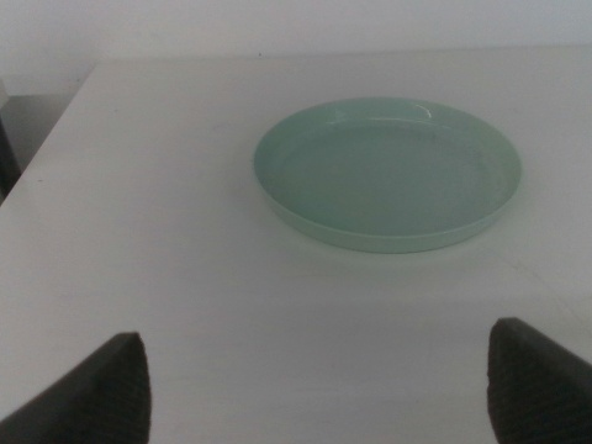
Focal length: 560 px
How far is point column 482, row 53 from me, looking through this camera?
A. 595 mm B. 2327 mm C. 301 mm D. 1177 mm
A.
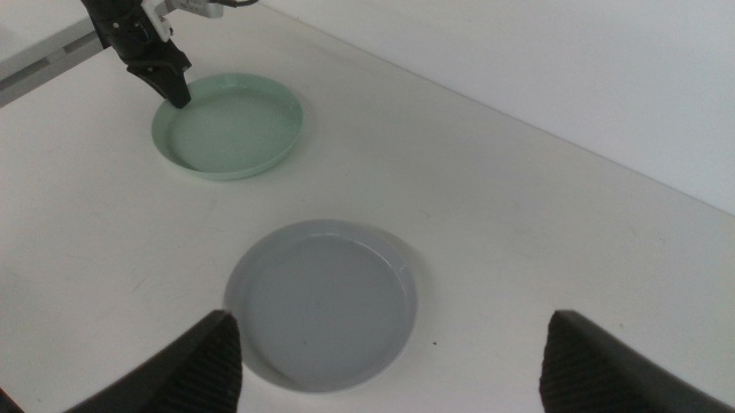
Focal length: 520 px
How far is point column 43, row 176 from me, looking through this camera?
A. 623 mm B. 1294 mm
A.
